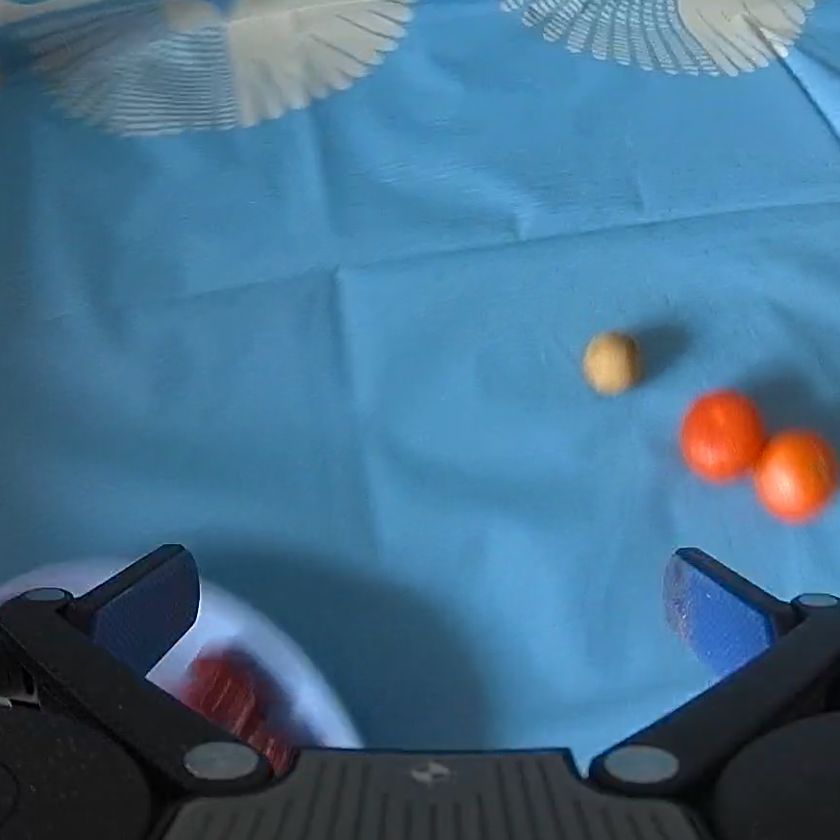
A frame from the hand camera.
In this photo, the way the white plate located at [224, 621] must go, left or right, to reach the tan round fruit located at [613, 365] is right.
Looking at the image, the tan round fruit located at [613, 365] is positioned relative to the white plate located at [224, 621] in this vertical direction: up.
